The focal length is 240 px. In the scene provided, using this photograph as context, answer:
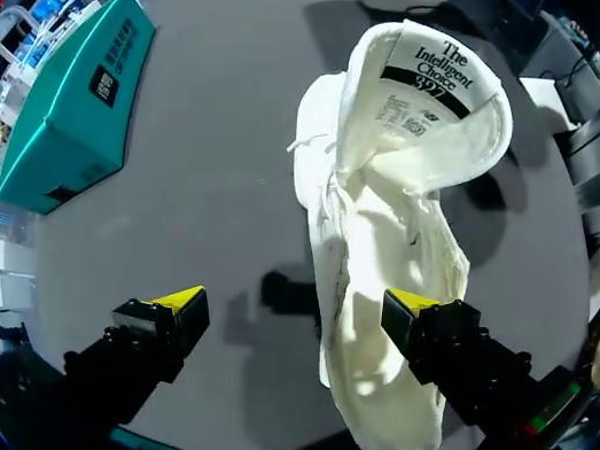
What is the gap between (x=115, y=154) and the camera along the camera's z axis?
24.7cm

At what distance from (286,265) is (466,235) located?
0.569ft

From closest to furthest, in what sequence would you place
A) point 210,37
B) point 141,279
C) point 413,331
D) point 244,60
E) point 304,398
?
point 413,331, point 304,398, point 141,279, point 244,60, point 210,37

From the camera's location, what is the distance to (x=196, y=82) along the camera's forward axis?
27.0cm

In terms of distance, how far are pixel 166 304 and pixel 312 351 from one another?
0.155 m

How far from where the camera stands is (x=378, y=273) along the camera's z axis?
0.169 metres

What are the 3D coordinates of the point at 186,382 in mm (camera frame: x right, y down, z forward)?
(-124, 176, 204)

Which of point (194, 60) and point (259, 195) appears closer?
point (259, 195)

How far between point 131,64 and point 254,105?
0.879ft

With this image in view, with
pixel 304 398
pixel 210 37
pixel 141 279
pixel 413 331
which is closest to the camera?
pixel 413 331

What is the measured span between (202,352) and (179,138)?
243 mm

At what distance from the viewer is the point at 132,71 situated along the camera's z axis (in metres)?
0.273

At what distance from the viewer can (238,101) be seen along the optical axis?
253mm

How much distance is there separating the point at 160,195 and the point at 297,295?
0.616ft

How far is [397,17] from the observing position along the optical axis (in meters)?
0.250

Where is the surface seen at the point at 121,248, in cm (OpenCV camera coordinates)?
(-22.2, 3.4, 24.2)

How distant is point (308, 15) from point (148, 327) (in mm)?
416

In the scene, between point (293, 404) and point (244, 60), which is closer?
point (293, 404)

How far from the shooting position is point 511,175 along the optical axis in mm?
193

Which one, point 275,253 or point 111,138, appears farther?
point 111,138

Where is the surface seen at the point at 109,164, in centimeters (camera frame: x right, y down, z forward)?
(-25.6, -7.4, 24.4)

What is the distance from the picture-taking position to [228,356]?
0.205 metres

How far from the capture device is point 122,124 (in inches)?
10.22
